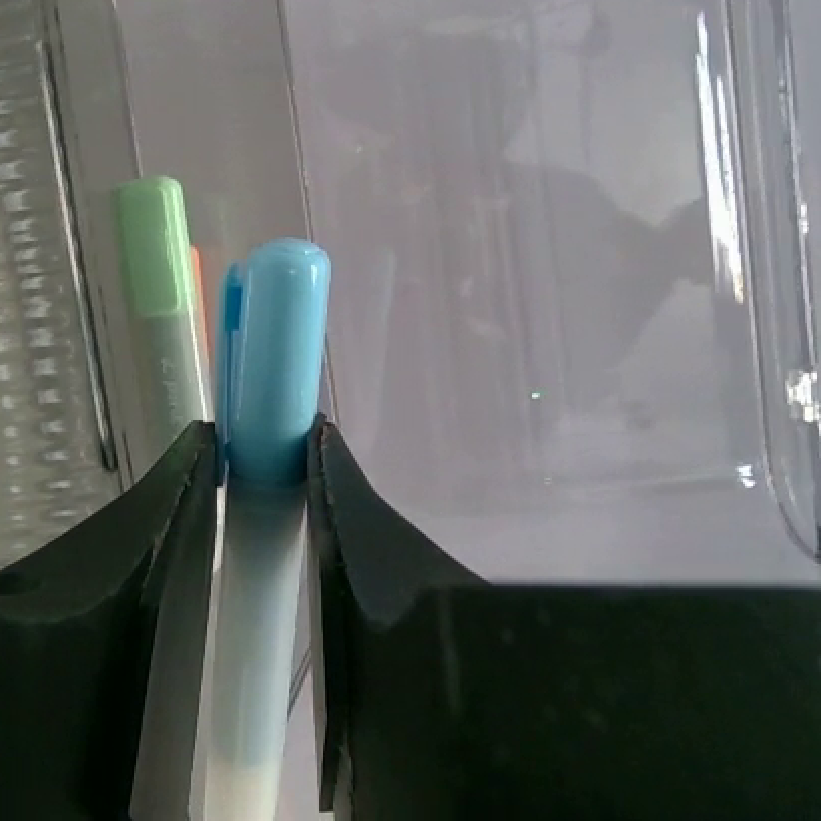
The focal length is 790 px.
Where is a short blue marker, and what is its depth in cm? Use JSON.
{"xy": [278, 350], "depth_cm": 13.2}
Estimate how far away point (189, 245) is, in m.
0.301
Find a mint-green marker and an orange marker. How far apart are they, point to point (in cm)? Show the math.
Mint-green marker: pixel (157, 259), depth ≈ 26.3 cm
Orange marker: pixel (199, 292), depth ≈ 28.8 cm
Gap in the image plane ≈ 1.4 cm
Depth gap = 28.8 − 26.3 = 2.5 cm
Straight-line distance = √(gap in the image plane² + depth gap²) = √(1.4² + 2.5²) = 2.9 cm
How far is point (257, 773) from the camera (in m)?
0.140
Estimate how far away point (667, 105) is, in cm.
36.7
